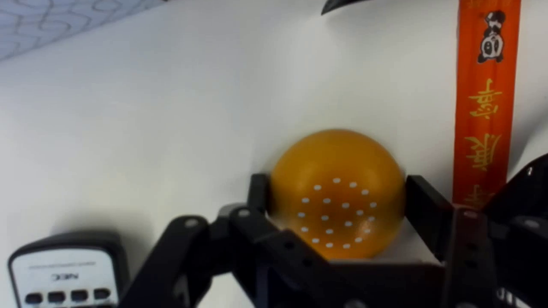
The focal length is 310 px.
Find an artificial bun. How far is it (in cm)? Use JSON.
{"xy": [338, 192], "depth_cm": 14.8}
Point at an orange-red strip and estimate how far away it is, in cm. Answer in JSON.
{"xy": [485, 107], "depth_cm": 15.9}
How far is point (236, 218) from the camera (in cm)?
11.7
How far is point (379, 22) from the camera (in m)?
0.153
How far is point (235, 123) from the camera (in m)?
0.161
